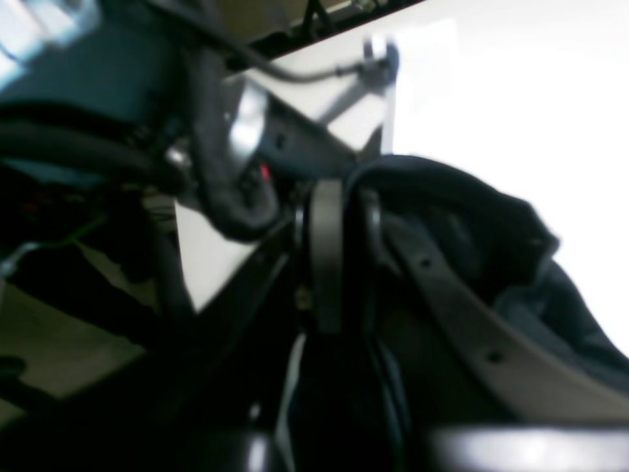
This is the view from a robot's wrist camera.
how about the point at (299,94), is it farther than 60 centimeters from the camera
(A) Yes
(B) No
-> B
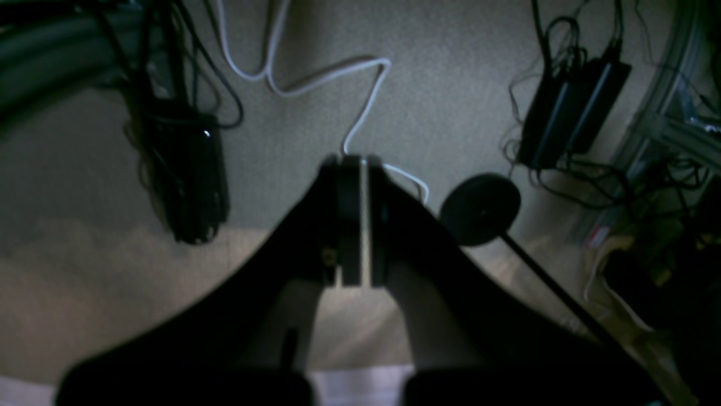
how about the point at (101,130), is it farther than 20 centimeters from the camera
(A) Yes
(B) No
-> A
